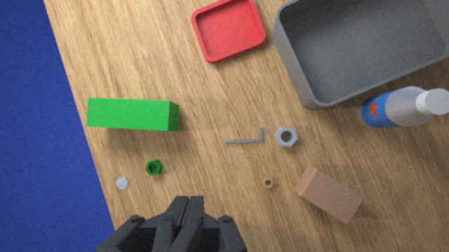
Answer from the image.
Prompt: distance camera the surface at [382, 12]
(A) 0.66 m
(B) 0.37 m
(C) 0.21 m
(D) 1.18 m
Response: B

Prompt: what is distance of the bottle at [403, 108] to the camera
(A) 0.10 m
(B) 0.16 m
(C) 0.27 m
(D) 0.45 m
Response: C

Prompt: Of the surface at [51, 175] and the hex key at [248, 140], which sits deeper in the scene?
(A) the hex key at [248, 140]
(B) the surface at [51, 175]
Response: B

